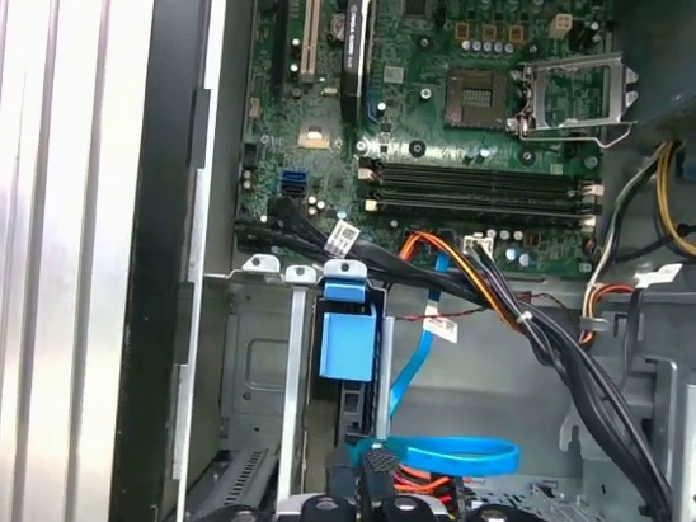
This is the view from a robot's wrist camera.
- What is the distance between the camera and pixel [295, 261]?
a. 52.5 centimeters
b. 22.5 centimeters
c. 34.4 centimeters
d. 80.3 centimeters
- c
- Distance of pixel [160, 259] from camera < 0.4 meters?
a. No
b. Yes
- b
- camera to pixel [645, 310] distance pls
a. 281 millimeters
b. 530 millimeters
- a
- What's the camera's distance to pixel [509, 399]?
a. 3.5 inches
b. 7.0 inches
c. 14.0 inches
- c
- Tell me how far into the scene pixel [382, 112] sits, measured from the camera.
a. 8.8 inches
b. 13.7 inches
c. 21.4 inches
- b
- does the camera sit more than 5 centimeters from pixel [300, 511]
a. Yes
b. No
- a
